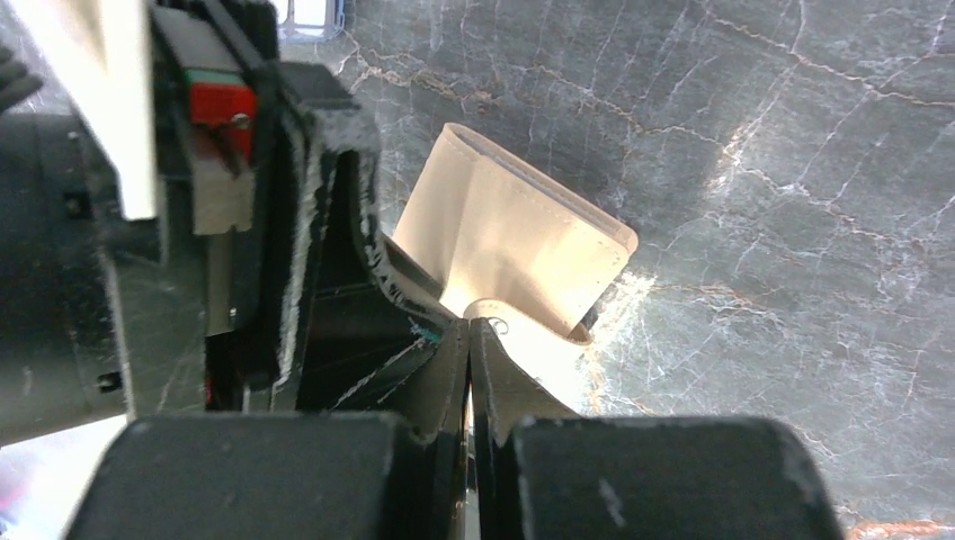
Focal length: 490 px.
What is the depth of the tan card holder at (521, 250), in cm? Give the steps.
Physical size ≈ 7.5 cm
Opposite edges: (412, 193), (591, 305)
Size in the image = √((591 − 412)² + (305 − 193)²) = 211 px
Distance = focal length × physical size ÷ size in the image = 490 × 7.5 ÷ 211 = 17.4 cm
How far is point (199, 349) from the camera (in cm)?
7.3
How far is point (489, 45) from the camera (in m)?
0.16
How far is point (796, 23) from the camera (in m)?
0.13
